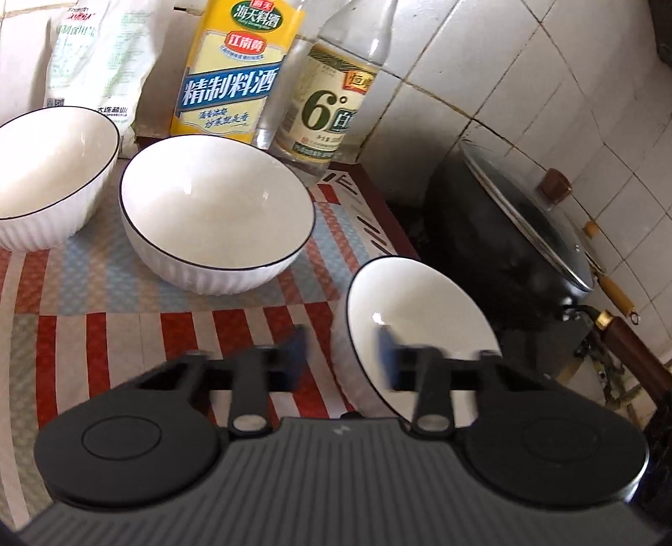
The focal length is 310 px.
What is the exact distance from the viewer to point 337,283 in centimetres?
24.3

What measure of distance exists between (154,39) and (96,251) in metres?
0.175

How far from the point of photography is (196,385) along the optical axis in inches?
2.83

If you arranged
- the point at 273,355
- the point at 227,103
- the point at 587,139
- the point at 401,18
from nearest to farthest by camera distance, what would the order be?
the point at 273,355
the point at 227,103
the point at 401,18
the point at 587,139

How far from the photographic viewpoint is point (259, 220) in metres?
0.200

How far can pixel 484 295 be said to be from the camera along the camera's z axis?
0.308 m

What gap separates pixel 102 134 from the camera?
14.9cm

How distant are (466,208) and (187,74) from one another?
0.278 m

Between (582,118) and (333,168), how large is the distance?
61.1cm

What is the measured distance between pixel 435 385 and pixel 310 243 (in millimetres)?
195

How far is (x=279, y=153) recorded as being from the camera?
0.280m

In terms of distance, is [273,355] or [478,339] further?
[478,339]

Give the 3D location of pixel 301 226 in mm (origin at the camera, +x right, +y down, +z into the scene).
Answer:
(-22, -20, 181)

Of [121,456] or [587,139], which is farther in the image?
[587,139]

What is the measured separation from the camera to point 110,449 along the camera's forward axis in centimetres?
4.3

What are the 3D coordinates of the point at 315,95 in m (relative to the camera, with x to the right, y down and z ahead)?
(-0.020, -0.138, 0.238)

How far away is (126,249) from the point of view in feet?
0.552

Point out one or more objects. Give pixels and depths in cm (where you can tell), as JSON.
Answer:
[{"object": "mid bowl", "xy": [216, 214], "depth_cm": 19.8}, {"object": "white bag", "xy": [96, 63]}, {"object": "striped mat", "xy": [126, 327], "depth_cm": 14.0}]
